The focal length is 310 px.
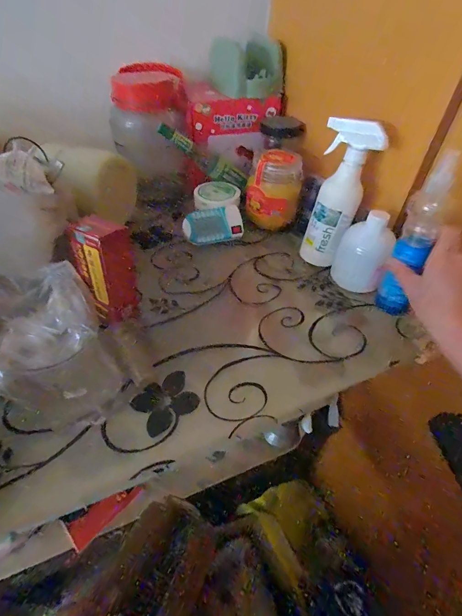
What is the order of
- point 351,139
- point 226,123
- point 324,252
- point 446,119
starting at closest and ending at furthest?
point 446,119 < point 351,139 < point 324,252 < point 226,123

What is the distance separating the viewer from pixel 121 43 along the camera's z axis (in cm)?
55.7

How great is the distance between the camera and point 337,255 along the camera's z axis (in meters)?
0.52

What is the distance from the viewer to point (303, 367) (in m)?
0.42

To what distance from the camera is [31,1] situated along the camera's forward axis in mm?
397

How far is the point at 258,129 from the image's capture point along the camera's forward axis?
2.158 feet

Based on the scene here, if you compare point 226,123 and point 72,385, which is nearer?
point 72,385

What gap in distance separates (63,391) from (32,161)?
0.30 meters

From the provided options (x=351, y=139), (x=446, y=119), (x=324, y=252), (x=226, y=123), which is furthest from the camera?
(x=226, y=123)

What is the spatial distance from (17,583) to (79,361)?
8.52 inches

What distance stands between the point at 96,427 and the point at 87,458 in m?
0.03

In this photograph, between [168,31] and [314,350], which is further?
[168,31]

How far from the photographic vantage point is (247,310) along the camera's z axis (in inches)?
19.06

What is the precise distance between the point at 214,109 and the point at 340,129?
30.8 cm

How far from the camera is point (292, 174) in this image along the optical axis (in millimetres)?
562

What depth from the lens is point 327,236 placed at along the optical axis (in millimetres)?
515

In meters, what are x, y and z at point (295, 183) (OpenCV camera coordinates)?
(0.120, -0.231, 0.570)

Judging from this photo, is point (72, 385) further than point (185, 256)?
No

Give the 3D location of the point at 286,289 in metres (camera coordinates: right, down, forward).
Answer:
(0.094, -0.032, 0.522)

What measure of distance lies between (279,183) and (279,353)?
326 millimetres

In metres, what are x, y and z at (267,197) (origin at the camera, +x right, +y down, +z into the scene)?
(0.071, -0.213, 0.591)

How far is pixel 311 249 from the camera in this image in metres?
0.54

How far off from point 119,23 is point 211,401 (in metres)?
0.66
